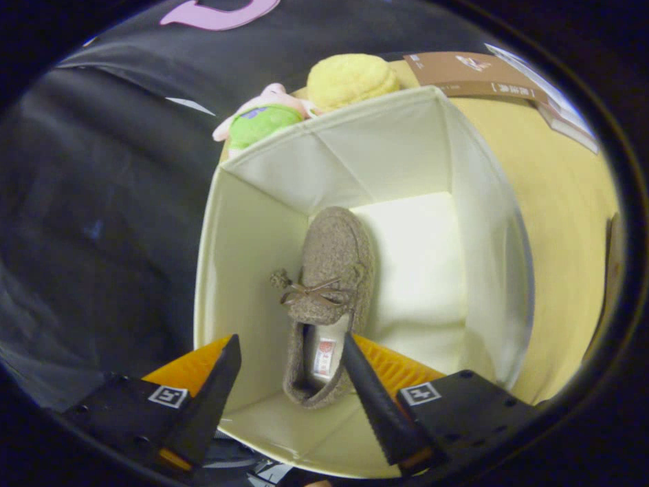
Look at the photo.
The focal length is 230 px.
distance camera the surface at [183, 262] About 24.2 in.
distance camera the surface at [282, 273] About 9.2 in.
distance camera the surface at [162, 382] About 2.5 in.
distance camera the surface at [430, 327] About 7.5 in.
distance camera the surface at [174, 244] About 23.2 in.
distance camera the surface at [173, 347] About 20.0 in.
